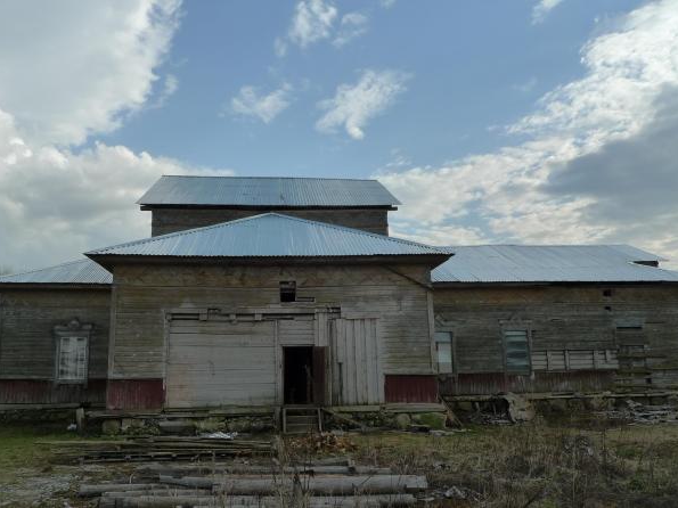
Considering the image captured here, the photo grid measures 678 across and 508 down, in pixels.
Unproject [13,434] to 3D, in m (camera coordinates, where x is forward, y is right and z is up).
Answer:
(15.40, -9.57, -5.31)

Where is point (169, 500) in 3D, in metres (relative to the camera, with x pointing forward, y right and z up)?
(6.82, -2.17, -3.15)

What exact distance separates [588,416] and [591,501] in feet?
42.6

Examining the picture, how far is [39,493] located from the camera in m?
8.06

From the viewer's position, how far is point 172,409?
571 inches

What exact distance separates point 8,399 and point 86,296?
4.24 metres

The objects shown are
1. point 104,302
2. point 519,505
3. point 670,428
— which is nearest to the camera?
point 519,505

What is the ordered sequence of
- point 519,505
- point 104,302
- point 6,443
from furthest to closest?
1. point 104,302
2. point 6,443
3. point 519,505

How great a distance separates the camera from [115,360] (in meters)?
14.5

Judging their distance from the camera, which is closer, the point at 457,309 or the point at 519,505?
the point at 519,505

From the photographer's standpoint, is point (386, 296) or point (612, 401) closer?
point (386, 296)

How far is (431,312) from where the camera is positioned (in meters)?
16.1

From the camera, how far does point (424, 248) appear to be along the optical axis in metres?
16.4

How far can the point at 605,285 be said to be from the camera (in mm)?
20905

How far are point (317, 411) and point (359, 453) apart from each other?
3.86m

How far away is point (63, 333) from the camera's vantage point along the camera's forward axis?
60.6 feet

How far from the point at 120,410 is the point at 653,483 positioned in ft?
39.7

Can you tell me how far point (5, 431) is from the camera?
16.1 meters

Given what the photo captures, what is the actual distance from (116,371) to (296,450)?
19.7ft

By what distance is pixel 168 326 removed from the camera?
15.0 m

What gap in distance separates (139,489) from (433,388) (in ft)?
32.2

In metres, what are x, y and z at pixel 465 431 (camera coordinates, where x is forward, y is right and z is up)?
(15.49, 3.53, -4.98)

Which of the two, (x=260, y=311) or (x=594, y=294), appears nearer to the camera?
(x=260, y=311)
